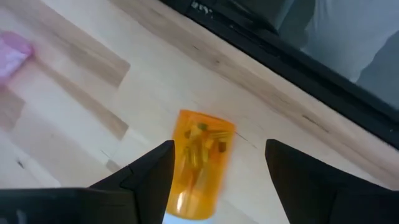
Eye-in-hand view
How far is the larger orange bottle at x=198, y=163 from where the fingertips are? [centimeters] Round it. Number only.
4
